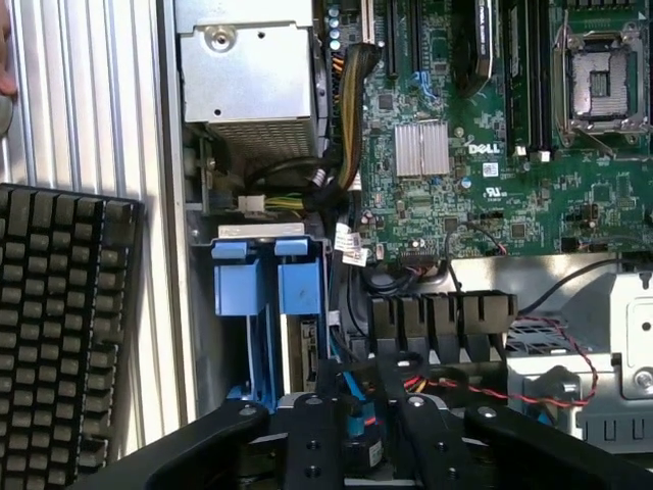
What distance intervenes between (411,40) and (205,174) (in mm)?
224

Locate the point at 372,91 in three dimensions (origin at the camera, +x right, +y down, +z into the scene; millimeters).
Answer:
(40, -135, 341)

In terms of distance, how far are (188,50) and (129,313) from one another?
252 mm

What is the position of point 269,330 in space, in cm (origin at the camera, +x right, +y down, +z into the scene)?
(-3.5, 5.0, 25.0)

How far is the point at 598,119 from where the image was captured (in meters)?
0.339

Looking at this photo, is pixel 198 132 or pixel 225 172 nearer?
pixel 198 132

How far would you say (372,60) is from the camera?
270 millimetres

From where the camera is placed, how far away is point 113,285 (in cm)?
33.5

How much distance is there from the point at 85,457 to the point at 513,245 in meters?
0.413

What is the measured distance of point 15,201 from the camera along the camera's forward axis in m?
0.333

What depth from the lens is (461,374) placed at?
0.266 meters

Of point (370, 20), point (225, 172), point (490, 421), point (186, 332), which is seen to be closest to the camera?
point (490, 421)

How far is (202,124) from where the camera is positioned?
20.3 cm

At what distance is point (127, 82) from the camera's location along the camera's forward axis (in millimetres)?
364

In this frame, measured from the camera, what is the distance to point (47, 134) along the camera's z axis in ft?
1.197

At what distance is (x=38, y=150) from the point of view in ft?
1.198

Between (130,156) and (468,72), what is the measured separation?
297 millimetres

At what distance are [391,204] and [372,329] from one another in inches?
4.64

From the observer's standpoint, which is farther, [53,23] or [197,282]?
[53,23]

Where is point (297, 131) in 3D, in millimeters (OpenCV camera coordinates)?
(-16, -65, 219)

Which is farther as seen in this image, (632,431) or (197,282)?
(632,431)

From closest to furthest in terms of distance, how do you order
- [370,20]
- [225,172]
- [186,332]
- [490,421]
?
[490,421] → [186,332] → [225,172] → [370,20]

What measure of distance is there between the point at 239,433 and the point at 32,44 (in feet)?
1.414
